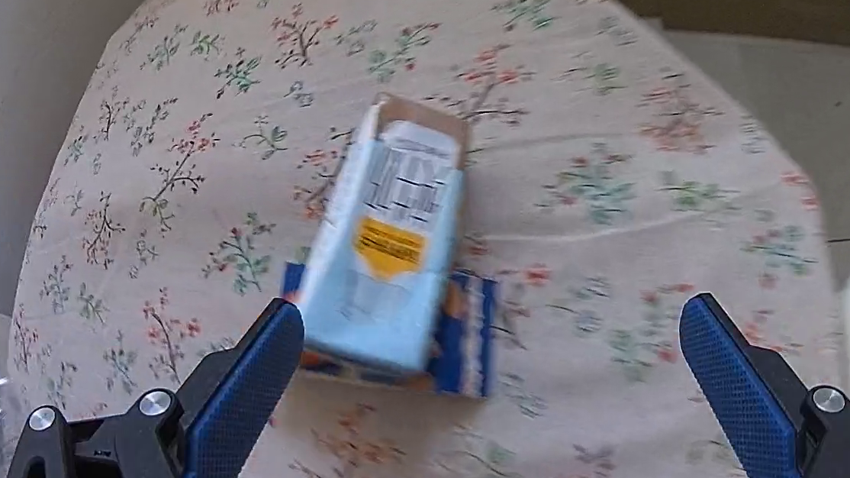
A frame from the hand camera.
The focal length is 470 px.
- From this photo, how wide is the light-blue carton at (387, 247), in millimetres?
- 54 mm
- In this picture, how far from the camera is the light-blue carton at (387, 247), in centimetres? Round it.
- 18 cm
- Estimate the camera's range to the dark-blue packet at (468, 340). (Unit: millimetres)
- 201 mm
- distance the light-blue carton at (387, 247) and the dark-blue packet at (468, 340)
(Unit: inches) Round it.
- 2 in
